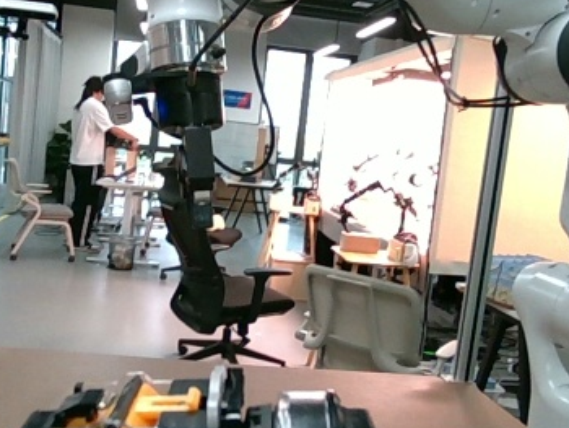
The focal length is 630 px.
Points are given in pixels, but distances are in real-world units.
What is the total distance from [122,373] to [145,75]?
81.6 cm

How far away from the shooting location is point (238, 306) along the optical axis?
2.693 m

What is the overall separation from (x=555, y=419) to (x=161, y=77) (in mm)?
654

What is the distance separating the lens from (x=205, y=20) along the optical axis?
0.705 meters

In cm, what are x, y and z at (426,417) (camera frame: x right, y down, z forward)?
(29.0, 41.7, 132.6)

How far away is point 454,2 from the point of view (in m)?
0.698

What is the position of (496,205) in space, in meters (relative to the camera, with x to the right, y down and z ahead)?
(0.489, -0.020, 1.494)

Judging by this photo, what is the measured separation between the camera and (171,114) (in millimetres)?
717

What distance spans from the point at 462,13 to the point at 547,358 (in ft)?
1.486

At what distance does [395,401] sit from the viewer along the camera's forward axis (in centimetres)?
138.6

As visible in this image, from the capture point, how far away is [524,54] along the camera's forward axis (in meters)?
0.741

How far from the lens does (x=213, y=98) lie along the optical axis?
28.21 inches

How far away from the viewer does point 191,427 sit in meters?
0.138

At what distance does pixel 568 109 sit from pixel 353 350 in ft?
5.748

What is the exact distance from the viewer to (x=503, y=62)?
0.776 m

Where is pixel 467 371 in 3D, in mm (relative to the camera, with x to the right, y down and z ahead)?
(442, 382, 1573)

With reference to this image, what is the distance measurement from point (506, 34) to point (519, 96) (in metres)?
0.076
